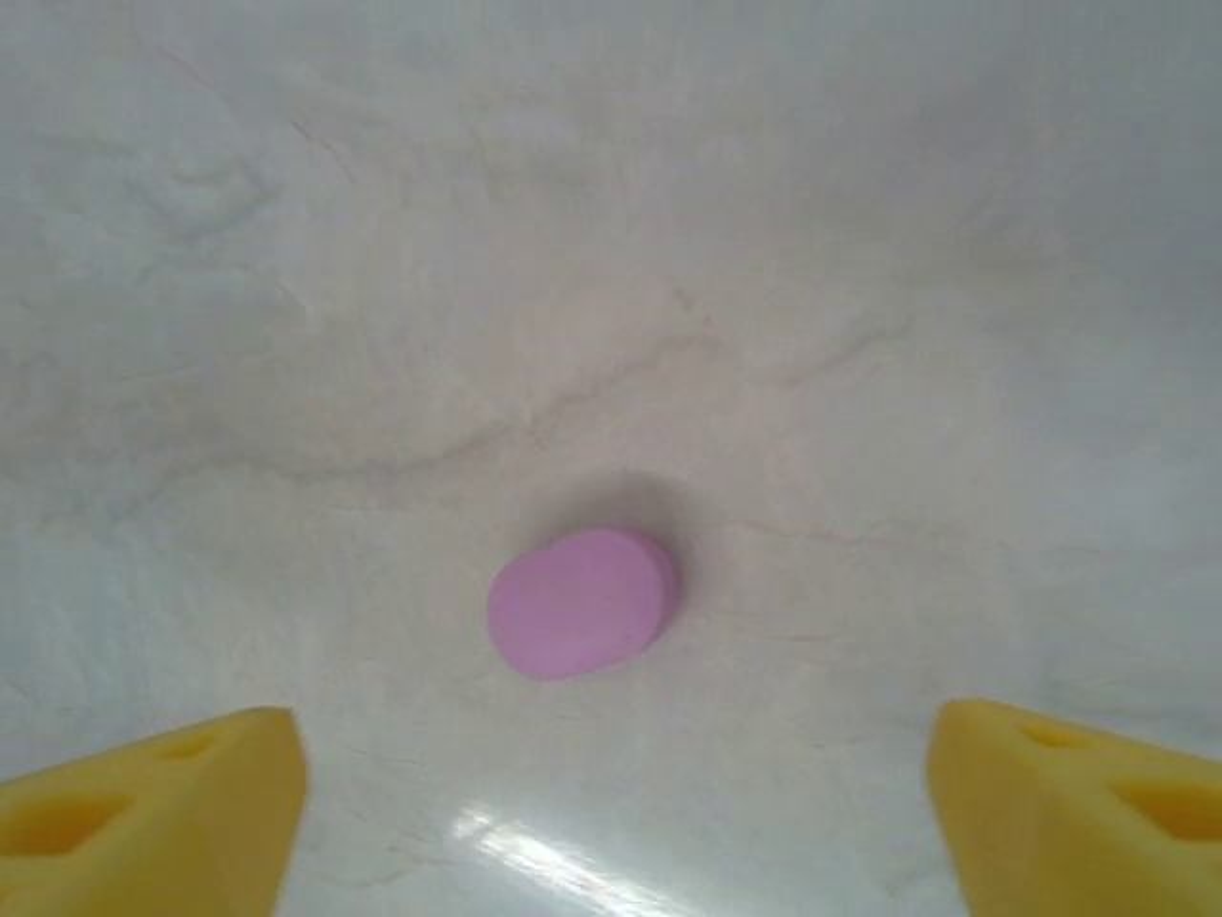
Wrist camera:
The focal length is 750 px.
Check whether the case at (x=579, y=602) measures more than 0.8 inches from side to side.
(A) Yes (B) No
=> A
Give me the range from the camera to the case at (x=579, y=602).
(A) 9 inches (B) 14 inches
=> A
